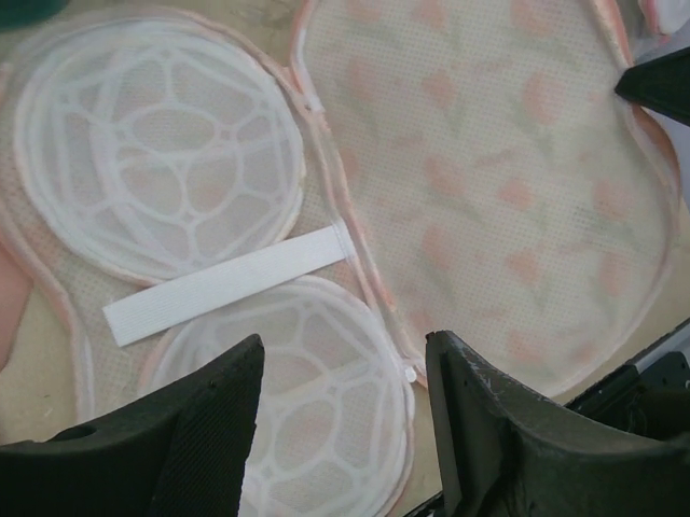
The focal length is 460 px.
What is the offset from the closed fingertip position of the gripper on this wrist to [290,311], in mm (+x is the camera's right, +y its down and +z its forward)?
(-36, 7, 143)

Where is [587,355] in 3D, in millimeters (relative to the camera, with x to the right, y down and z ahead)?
(144, 58, 264)

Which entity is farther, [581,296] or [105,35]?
[105,35]

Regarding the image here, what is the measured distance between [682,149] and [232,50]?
55.5 cm

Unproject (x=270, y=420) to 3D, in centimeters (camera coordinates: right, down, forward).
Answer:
(-4.3, 9.4, 27.0)

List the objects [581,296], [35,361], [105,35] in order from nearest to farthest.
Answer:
[35,361]
[581,296]
[105,35]

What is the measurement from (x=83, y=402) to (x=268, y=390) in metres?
0.093

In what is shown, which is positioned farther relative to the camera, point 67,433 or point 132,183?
point 132,183

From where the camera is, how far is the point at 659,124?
0.741 feet

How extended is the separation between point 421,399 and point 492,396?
0.236 metres

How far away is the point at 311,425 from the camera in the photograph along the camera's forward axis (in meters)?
0.280

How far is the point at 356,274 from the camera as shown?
317 millimetres

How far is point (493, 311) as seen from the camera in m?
0.284

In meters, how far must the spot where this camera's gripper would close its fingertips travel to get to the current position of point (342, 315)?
0.158

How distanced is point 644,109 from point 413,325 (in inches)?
7.26

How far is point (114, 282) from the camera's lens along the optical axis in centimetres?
25.4

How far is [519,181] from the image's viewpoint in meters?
0.261

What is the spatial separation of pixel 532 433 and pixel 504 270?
0.220m

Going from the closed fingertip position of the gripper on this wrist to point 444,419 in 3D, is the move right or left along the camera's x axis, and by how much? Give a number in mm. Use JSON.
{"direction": "right", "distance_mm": 23}

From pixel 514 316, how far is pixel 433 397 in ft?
0.537

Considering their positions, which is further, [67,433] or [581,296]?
[581,296]

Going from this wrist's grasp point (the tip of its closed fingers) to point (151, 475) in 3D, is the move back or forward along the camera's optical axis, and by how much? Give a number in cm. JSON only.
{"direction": "back", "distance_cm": 7.8}

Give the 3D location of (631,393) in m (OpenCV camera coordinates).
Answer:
(0.255, 0.121, 0.392)

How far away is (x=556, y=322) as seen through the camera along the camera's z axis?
0.267 meters

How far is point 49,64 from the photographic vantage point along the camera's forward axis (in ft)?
0.874

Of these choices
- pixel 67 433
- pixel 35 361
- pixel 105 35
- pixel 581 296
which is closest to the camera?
pixel 67 433

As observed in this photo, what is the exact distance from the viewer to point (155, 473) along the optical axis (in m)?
0.072
